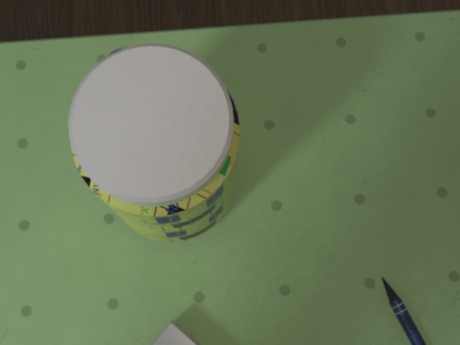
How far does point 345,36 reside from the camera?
1.521ft

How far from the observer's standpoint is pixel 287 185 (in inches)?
17.44

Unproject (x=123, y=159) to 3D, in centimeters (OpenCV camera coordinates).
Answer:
(-4.5, -0.6, 29.7)

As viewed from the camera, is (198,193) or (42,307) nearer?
(198,193)

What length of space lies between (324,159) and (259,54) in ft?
0.27

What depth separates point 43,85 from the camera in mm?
454

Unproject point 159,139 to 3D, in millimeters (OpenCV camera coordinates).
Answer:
(-30, -14, 299)

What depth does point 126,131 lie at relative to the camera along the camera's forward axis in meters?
0.30

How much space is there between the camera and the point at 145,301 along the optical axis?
16.83 inches

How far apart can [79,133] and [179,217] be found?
63 mm

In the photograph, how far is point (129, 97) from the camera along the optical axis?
303 mm

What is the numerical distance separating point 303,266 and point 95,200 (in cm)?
13.7

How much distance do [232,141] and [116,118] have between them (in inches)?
2.11

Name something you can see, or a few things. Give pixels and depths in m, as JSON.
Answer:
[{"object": "jar", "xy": [157, 140], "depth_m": 0.299}]

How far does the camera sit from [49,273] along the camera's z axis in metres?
0.43

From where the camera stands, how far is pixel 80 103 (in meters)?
0.30

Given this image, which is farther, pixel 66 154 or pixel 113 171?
pixel 66 154

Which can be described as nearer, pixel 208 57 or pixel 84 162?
pixel 84 162
